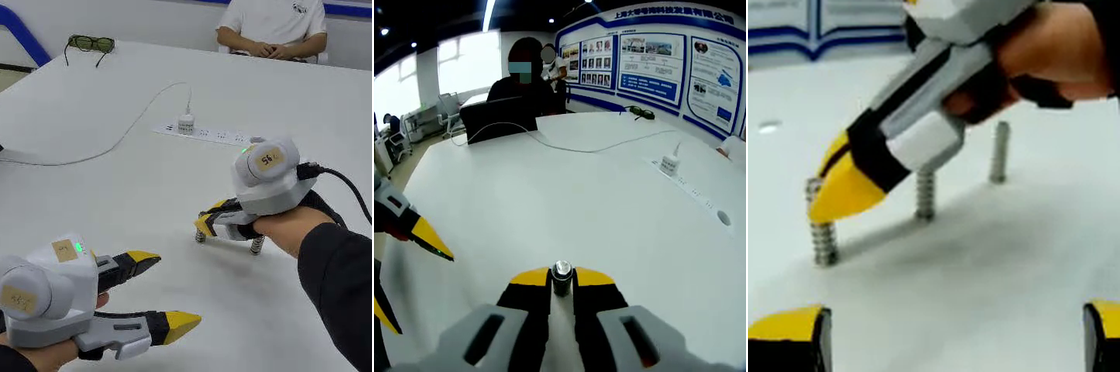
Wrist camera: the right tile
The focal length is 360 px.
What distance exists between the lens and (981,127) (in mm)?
491

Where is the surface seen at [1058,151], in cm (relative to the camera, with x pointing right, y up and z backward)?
(15.1, 4.0, -42.1)

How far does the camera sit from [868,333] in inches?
6.95

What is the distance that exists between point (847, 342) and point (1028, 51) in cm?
17.3

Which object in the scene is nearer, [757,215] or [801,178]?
[757,215]

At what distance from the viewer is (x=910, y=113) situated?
16.6 centimetres

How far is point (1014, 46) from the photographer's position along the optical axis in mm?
161

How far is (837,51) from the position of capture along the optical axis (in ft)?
7.606

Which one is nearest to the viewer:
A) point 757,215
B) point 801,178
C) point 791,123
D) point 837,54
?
point 757,215

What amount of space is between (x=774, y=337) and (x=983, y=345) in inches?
4.52

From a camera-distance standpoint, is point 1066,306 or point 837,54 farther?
point 837,54

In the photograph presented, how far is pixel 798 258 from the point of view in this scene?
227 millimetres

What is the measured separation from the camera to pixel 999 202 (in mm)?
306

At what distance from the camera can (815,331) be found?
0.307 ft

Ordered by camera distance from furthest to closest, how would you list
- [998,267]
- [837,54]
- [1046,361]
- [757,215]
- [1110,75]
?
[837,54]
[757,215]
[998,267]
[1110,75]
[1046,361]

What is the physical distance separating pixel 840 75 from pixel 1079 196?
0.721m

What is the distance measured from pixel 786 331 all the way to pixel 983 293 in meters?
0.138

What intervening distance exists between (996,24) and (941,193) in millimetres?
185

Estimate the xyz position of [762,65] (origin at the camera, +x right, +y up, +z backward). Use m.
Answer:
(-1.091, 0.725, -1.990)

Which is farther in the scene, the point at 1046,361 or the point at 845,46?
the point at 845,46

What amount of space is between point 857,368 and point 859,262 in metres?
0.084

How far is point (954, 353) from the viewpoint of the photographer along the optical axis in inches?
6.56

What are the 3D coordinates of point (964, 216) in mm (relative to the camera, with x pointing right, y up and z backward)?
(24, -24, -286)
